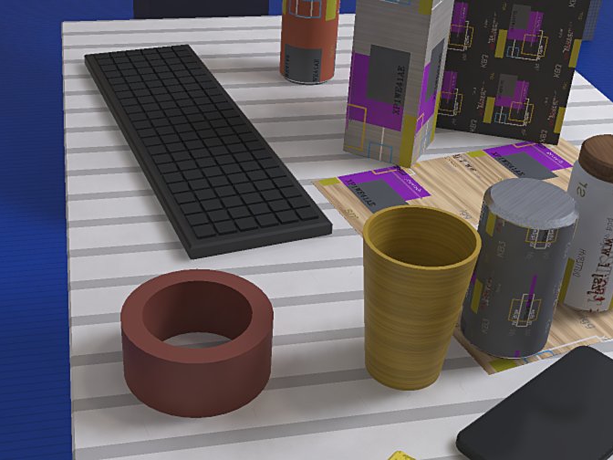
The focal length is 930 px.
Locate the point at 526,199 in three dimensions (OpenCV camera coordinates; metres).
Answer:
(0.153, -0.021, 0.647)

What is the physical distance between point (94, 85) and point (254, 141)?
9.64 inches

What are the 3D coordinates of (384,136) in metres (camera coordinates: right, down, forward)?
(0.078, -0.093, 0.925)

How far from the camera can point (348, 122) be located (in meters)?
0.94

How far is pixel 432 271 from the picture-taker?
1.921 ft

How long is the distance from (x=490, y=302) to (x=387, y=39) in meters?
0.32

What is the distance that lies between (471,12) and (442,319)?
1.418ft

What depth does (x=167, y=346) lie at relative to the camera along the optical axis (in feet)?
1.99

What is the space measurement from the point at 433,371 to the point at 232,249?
0.22m

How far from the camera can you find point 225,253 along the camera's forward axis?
784mm

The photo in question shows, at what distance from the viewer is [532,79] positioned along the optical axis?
3.152 ft

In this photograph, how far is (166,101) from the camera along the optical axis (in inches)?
39.04

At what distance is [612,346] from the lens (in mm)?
711

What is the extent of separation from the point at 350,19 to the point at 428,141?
38.3 centimetres

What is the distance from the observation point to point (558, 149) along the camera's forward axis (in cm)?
98.6

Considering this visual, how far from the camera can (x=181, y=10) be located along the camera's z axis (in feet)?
5.61

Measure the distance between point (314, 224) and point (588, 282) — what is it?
0.764 feet

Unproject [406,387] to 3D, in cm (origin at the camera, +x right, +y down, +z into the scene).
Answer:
(7.0, 11.1, 65.3)
